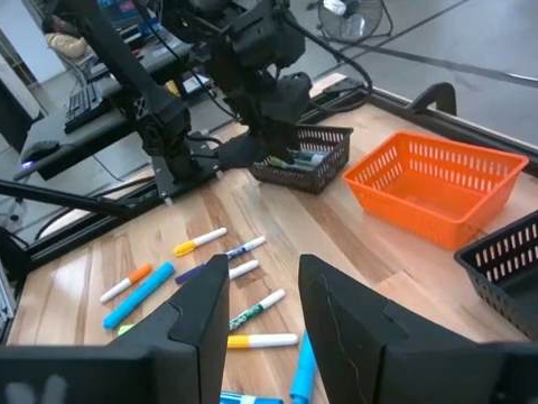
Question: Quick one: fingertip distance to the black basket at 525,263?
Answer: 33.7 centimetres

